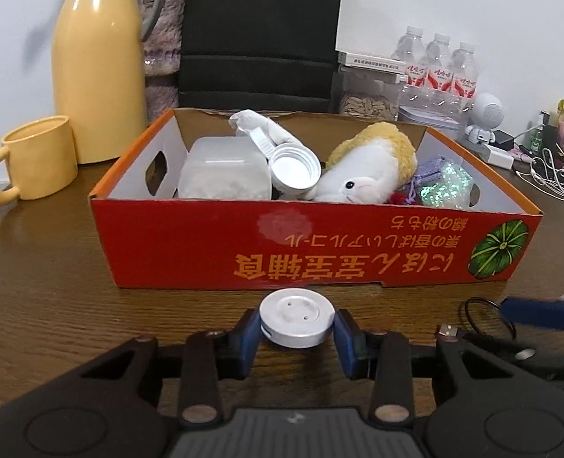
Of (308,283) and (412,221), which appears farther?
(308,283)

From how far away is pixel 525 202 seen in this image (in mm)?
223

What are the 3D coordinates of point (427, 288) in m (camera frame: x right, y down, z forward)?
(0.110, 0.045, 0.229)

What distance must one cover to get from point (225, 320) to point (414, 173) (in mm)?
210

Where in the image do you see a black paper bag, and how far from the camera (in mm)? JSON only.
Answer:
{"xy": [261, 28], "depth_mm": 454}

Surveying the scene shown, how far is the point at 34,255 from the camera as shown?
228 mm

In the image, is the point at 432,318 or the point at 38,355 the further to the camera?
the point at 432,318

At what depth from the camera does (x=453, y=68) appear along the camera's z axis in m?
0.544

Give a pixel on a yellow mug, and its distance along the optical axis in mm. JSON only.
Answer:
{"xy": [36, 160], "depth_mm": 286}

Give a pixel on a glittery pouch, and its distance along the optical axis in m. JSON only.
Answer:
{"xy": [450, 186], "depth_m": 0.275}

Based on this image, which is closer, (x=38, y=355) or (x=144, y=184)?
(x=38, y=355)

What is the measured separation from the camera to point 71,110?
0.342 m

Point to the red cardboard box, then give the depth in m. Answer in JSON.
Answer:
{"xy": [252, 240], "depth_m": 0.191}

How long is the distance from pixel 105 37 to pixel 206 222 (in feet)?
1.079

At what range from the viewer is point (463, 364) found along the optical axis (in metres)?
0.073

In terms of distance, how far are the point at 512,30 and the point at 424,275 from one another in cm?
70.9

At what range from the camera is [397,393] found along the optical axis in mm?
64

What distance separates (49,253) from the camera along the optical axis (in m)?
0.232

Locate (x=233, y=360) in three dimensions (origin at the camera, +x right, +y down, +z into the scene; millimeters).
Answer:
(-15, 41, 96)

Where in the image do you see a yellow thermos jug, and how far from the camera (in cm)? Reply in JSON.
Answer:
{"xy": [98, 54], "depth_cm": 32.1}

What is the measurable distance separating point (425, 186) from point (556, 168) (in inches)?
24.81

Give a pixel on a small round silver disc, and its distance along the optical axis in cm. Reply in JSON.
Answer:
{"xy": [296, 319], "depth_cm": 15.1}

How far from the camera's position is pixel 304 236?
0.192m
